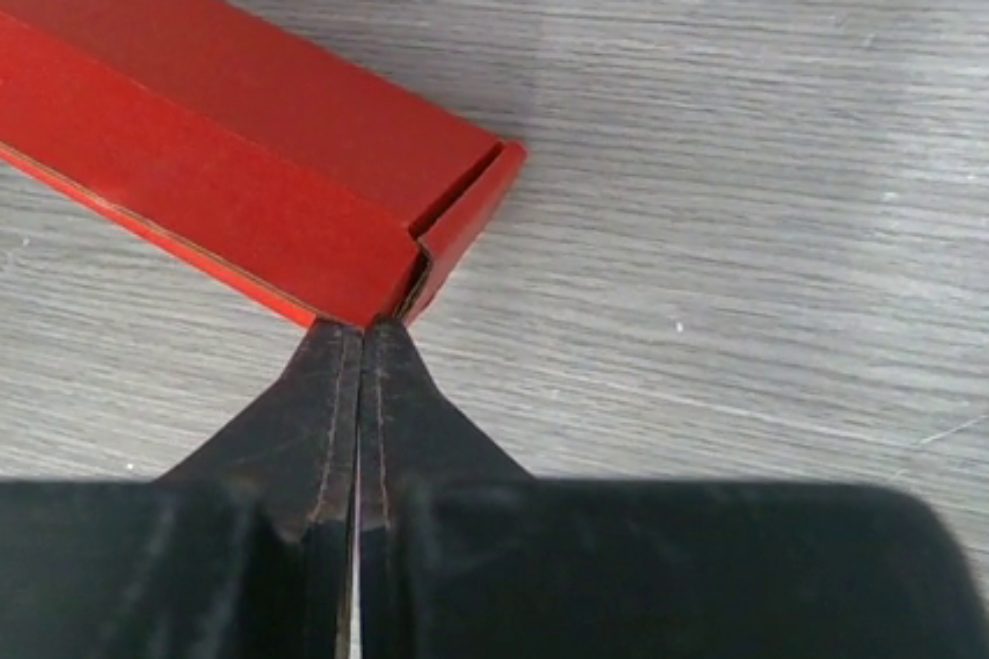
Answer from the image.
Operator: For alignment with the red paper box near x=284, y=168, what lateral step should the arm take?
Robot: 1.3 centimeters to the left
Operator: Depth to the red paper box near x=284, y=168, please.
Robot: 15.1 centimeters
